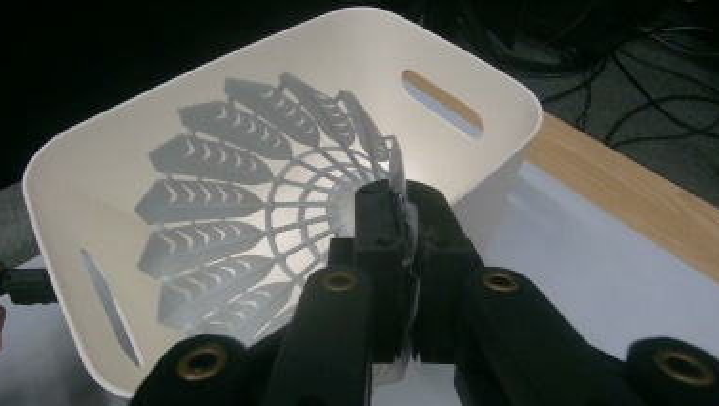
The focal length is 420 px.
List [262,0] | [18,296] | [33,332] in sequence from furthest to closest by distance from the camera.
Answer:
[262,0], [33,332], [18,296]

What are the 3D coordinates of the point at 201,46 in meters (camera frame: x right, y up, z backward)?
(-0.466, 0.460, -1.200)

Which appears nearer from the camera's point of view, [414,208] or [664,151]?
[414,208]

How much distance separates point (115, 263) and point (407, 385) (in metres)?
0.21

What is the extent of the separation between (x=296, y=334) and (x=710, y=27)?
2.13m

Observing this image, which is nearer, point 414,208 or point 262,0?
point 414,208

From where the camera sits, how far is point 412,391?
0.28 metres

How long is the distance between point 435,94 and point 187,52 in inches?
37.84

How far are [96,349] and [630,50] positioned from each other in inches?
74.36

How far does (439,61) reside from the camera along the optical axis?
28.8 centimetres

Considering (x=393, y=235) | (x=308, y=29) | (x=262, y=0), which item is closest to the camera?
(x=393, y=235)

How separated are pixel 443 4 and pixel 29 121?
4.193 ft

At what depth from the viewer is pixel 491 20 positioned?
1385 millimetres

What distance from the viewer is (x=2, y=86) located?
0.97 metres

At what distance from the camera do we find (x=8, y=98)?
3.249ft

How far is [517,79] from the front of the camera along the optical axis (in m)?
1.49

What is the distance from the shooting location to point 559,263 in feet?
1.10

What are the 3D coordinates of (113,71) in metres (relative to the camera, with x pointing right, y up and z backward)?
(-0.665, 0.356, -1.097)

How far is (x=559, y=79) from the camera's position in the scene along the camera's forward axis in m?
1.48

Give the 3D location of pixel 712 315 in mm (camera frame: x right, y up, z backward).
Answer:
(256, -82, -305)

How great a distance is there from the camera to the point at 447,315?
0.08 metres

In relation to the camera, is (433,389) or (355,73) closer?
(433,389)

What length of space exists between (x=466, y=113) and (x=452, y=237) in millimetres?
411
